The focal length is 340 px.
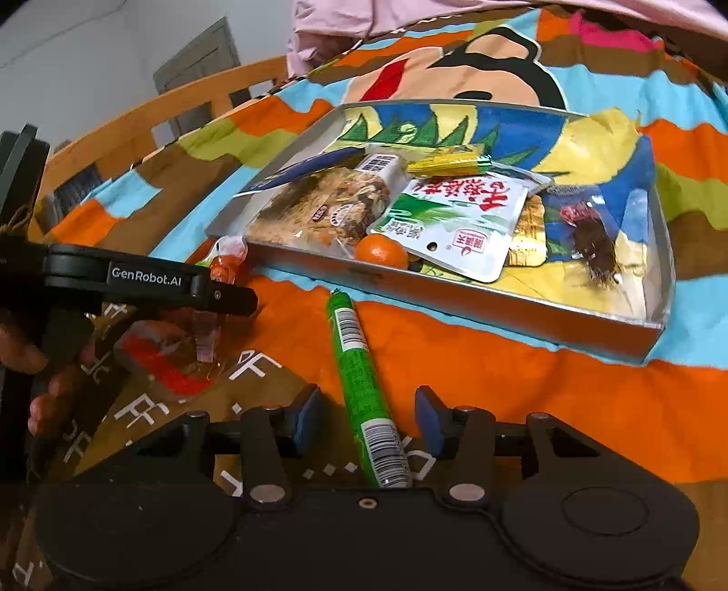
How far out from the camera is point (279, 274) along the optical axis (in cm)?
25.2

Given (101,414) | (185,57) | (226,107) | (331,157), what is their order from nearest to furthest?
1. (101,414)
2. (331,157)
3. (226,107)
4. (185,57)

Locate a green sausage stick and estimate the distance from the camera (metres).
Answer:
(362, 387), 0.146 metres

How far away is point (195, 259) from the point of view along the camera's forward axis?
0.280m

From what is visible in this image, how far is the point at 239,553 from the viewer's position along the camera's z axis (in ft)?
0.131

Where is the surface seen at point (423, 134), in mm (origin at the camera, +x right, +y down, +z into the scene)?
(59, -194, 330)

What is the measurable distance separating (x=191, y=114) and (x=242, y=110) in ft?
5.237

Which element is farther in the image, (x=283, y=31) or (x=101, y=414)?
(x=283, y=31)

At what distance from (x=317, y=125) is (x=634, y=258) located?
360mm

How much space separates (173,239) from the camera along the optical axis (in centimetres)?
29.1

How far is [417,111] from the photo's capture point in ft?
1.102

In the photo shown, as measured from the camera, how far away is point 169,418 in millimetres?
156

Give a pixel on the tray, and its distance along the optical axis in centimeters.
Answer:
[501,314], 16.4 centimeters

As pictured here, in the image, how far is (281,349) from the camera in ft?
0.646

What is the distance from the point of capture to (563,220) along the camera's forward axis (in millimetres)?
203

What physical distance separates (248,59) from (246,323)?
1420 millimetres

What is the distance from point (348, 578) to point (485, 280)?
182 mm

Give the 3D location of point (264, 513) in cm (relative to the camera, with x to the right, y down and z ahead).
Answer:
(-1.8, 3.5, 5.0)

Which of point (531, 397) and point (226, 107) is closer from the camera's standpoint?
point (531, 397)
